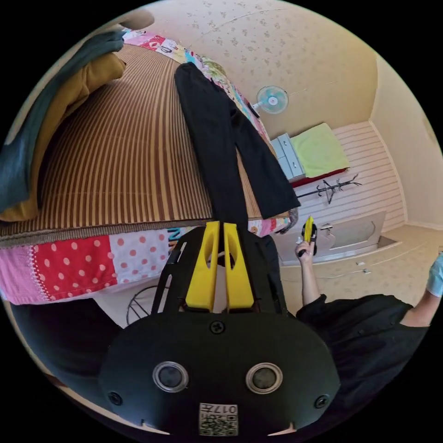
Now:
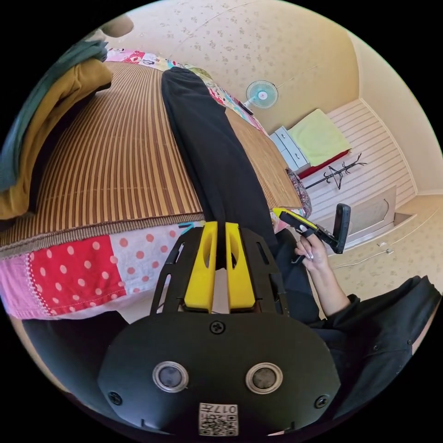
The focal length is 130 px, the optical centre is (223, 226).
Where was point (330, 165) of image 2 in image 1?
[325, 180]
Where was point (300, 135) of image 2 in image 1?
[301, 145]
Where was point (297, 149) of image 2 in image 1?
[296, 158]
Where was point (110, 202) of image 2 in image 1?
[111, 206]
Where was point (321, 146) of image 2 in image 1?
[320, 159]
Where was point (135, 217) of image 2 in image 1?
[132, 221]
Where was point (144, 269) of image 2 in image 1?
[135, 264]
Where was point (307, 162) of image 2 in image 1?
[303, 172]
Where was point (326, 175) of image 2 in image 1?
[319, 188]
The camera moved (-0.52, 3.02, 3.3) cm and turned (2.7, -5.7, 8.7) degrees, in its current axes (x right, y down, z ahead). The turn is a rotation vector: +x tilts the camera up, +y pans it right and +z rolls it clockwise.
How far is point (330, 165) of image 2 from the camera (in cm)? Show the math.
Same point in image 1: (325, 180)
Lens distortion: too large to triangulate
Depth ~ 182.4 cm
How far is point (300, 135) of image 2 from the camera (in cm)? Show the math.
Same point in image 1: (301, 145)
Lens distortion: too large to triangulate
Depth ~ 188.4 cm
